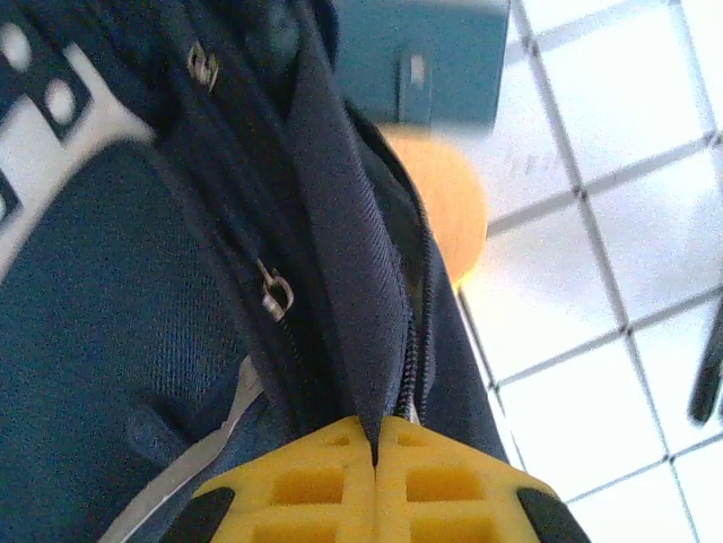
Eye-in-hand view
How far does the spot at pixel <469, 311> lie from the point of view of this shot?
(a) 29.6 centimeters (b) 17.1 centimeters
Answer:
(a) 29.6 centimeters
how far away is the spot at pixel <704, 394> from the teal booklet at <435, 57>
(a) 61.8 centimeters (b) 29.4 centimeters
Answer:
(b) 29.4 centimeters
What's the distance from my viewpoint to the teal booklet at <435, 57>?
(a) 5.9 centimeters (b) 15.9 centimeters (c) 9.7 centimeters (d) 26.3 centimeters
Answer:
(d) 26.3 centimeters
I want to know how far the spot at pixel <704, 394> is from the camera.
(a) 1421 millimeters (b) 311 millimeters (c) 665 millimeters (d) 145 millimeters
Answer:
(b) 311 millimeters
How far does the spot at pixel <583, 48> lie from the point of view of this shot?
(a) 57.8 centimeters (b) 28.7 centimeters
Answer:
(b) 28.7 centimeters
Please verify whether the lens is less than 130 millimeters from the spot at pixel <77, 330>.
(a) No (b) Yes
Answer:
(a) No
